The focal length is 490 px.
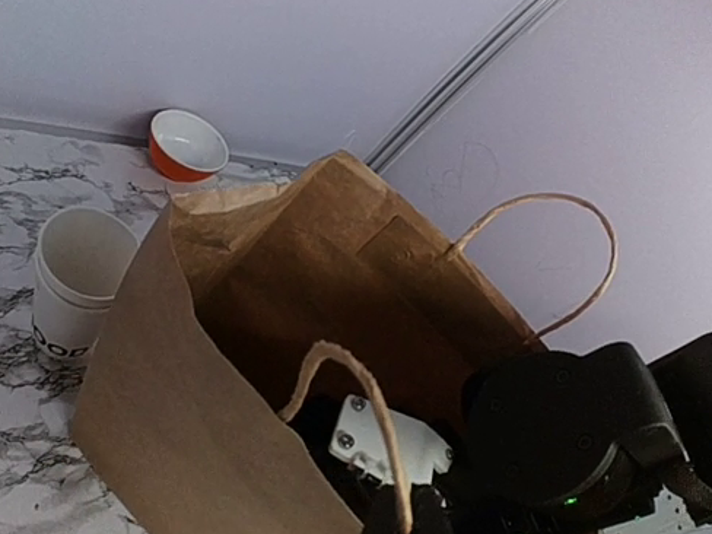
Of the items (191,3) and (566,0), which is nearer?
(191,3)

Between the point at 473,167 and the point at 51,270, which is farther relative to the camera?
the point at 473,167

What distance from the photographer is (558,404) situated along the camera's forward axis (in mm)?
157

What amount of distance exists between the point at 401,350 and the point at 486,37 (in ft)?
2.326

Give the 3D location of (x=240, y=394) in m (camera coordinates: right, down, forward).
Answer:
(-0.041, 0.044, 0.166)

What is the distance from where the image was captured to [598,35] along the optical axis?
69.5 cm

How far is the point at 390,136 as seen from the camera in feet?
3.095

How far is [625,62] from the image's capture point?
0.670m

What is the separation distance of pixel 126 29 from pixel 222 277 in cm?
40.7

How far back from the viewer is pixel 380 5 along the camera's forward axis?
64.7cm

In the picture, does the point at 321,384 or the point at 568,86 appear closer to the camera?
the point at 321,384

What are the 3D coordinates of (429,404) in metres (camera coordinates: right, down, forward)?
(0.047, 0.091, 0.313)

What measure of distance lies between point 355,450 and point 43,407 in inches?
12.16

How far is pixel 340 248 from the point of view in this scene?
0.297 meters

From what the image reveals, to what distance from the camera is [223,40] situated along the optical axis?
0.583m

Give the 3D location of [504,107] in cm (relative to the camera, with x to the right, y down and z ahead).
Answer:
(26.1, -28.4, 81.7)

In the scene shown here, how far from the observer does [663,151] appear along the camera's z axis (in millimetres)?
639

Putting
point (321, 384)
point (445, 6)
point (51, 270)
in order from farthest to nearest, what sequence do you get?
1. point (445, 6)
2. point (51, 270)
3. point (321, 384)

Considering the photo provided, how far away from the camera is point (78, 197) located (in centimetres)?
50.8

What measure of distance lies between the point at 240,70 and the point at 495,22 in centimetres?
45.9

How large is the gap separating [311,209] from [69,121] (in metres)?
0.484

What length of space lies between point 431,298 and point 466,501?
4.72 inches

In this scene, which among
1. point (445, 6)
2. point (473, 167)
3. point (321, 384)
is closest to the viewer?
point (321, 384)
